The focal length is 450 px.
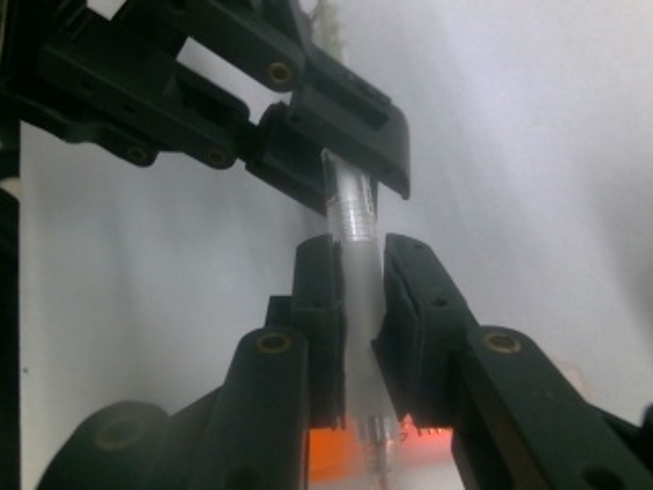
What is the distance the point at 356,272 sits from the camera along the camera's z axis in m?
0.090

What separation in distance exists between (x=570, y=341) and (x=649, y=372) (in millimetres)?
27

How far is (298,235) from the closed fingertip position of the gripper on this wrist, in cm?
6.7

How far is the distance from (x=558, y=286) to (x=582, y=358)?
0.085 feet

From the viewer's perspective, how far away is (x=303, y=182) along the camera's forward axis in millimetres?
120

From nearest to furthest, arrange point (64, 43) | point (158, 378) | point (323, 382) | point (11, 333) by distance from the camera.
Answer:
1. point (323, 382)
2. point (64, 43)
3. point (158, 378)
4. point (11, 333)

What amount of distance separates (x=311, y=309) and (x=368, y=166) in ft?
0.134

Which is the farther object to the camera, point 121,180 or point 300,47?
point 121,180

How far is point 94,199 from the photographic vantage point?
0.188 meters

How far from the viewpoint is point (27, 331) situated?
17.5 cm

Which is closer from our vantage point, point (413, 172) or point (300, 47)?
point (300, 47)

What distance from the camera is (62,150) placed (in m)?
0.196

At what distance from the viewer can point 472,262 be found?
168 mm

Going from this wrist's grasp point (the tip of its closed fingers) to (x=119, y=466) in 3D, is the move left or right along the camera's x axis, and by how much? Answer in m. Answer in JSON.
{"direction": "left", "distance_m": 0.031}

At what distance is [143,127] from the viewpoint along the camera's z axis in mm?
114

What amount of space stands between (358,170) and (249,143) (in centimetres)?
3.9

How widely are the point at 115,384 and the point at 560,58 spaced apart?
22.3cm

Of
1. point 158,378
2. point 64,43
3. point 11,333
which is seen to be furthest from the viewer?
point 11,333

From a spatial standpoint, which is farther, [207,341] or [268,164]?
[207,341]

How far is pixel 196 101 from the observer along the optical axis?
121 millimetres

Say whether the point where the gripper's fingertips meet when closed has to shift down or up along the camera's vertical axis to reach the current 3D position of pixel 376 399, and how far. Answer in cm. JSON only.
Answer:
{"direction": "down", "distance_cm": 2.5}

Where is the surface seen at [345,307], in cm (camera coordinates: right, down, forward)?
(0.4, 1.3, 9.0)

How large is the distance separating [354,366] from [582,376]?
107 mm

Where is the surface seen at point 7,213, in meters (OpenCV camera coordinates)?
(-0.228, -0.023, 0.311)

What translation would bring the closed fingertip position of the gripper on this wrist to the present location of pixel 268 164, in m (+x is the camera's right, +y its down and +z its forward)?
(-0.023, -0.028, 0.005)

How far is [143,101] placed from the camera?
108 mm

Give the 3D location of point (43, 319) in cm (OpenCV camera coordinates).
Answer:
(-11.3, 3.0, 17.5)
